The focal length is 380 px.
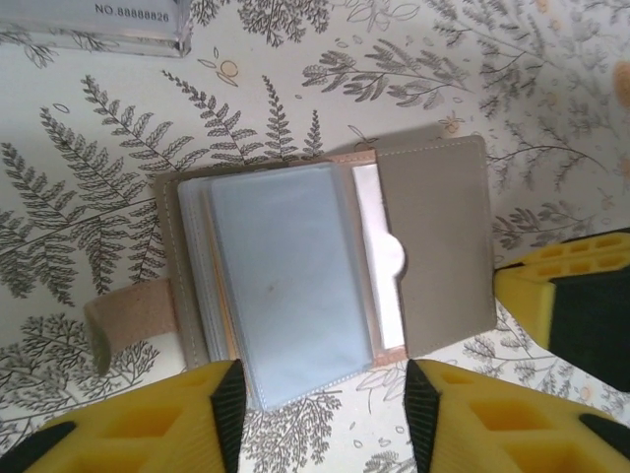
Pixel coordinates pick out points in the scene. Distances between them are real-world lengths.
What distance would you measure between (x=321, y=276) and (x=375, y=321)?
37mm

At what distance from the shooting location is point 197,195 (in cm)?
15.3

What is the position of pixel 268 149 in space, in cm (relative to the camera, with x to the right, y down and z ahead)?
(-2.3, -4.0, 17.4)

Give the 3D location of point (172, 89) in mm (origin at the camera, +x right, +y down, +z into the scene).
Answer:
(-61, -61, 158)

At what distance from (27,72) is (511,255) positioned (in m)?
0.255

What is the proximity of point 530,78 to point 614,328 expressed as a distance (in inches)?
6.86

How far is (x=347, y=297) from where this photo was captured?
0.174m

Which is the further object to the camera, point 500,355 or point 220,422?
point 500,355

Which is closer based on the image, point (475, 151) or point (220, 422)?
point (220, 422)

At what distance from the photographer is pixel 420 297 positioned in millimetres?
191

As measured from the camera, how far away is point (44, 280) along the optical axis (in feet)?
0.448

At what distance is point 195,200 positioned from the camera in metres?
0.153

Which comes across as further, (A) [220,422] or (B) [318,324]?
(B) [318,324]

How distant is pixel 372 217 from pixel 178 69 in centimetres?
10.7

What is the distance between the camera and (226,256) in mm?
151

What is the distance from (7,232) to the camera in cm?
13.3

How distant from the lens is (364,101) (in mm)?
197
